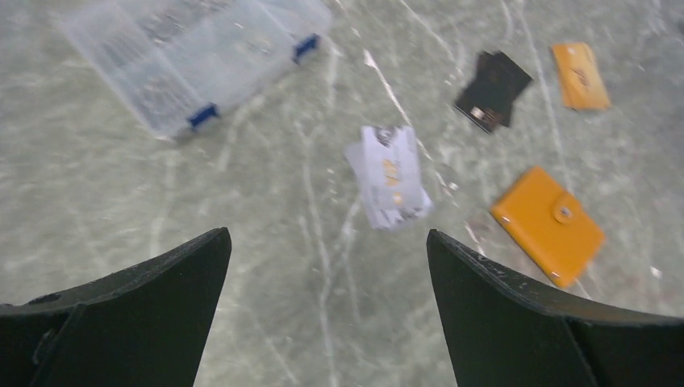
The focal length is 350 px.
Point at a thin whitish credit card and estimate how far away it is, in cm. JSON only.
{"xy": [390, 152], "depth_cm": 34.6}
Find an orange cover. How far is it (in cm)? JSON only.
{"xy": [537, 211], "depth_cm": 35.1}
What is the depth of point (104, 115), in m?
0.316
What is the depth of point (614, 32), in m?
0.457
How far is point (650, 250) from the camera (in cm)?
38.0
